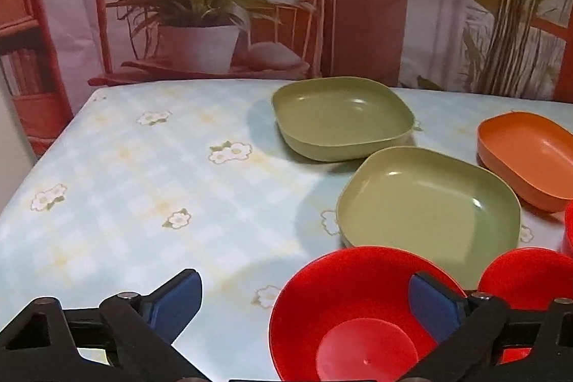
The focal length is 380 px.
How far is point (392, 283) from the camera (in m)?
0.23
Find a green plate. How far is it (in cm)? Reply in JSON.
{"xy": [343, 118], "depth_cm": 43.0}
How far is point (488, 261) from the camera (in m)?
0.27
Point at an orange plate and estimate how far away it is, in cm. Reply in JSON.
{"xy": [543, 161], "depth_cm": 37.4}
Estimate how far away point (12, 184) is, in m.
0.86
